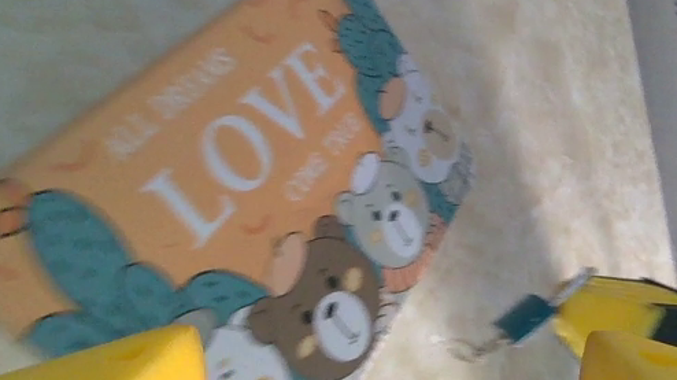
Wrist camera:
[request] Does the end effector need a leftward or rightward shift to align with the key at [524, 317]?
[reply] Right
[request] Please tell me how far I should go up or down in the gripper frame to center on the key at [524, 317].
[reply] Down: 3.8 inches
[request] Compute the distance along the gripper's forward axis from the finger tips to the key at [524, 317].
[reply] 4.5 inches
